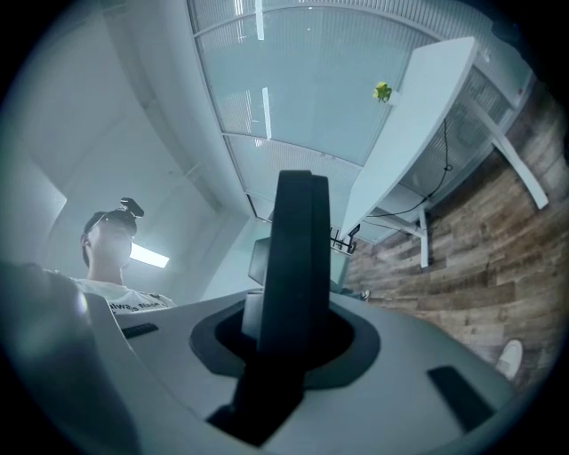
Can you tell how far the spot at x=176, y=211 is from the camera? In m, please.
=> 2.10
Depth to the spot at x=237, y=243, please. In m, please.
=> 2.78
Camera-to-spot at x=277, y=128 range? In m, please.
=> 1.04
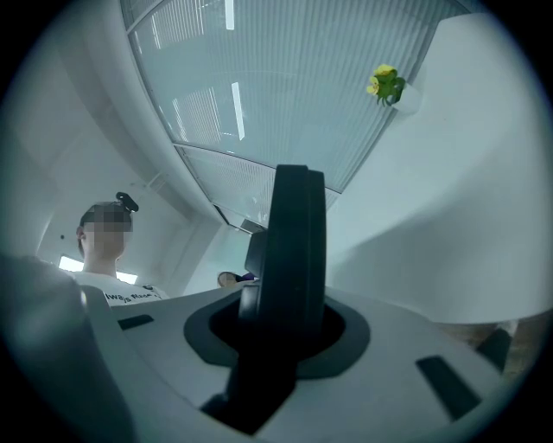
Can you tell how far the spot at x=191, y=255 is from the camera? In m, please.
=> 2.32
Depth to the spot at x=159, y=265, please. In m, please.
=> 2.00
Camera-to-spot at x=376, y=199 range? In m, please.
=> 0.32
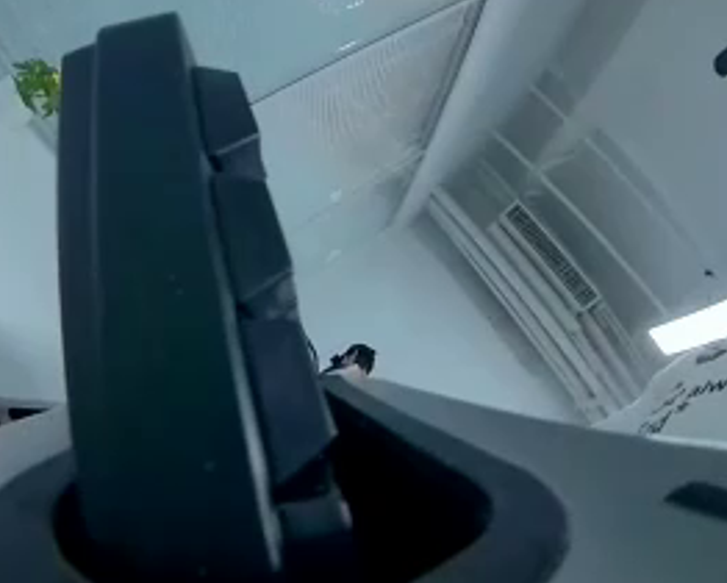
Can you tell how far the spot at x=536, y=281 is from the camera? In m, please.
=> 3.13
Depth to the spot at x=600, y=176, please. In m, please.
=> 2.70
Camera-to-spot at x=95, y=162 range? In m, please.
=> 0.07
